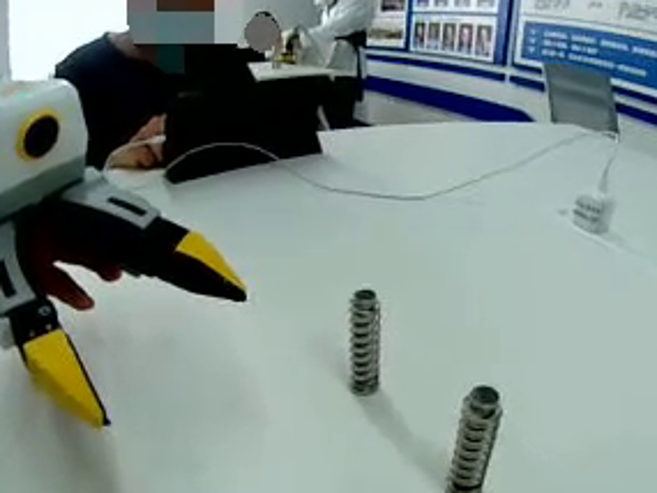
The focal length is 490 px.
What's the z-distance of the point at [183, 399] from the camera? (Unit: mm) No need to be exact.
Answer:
251
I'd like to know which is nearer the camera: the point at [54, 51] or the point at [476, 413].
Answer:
point at [476, 413]
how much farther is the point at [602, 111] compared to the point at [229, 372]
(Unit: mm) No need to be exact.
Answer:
1571
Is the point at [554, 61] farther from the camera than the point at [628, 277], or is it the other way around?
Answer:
point at [554, 61]
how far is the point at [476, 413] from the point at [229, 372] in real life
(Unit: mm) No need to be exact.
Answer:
157
